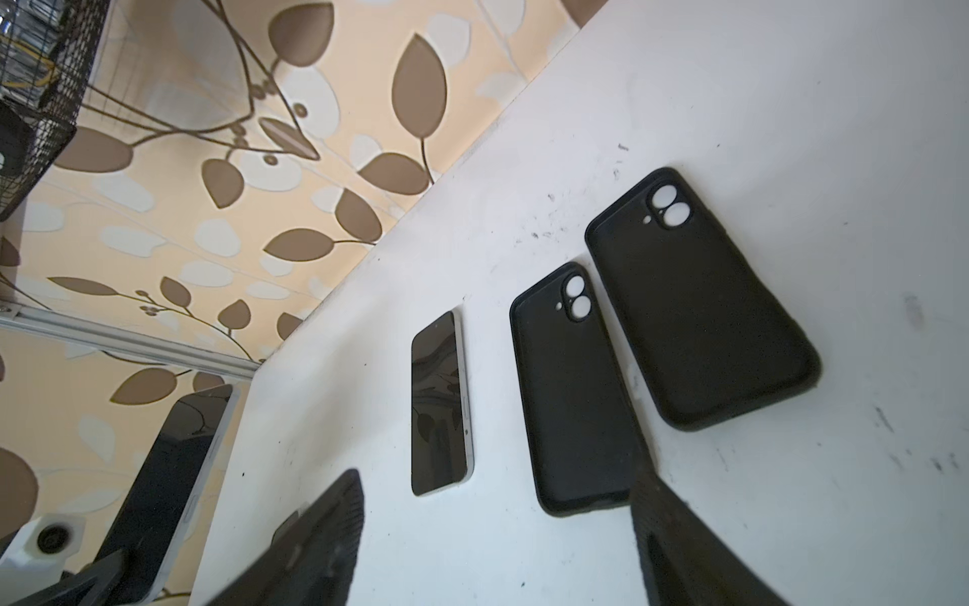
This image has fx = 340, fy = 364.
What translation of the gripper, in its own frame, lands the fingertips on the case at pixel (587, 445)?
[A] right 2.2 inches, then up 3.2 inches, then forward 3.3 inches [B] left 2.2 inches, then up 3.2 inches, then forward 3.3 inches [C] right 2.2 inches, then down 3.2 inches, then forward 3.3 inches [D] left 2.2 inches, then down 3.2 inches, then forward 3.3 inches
C
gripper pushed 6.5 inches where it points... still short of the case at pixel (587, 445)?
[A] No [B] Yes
A
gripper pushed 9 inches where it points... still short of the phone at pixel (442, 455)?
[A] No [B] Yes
A
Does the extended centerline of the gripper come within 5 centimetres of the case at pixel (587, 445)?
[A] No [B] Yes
A
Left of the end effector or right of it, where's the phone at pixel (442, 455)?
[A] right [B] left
B
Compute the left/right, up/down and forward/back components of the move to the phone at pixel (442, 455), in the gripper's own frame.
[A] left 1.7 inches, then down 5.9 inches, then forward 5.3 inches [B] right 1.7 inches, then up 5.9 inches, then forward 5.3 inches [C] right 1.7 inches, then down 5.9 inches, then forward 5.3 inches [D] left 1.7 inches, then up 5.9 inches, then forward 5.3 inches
A
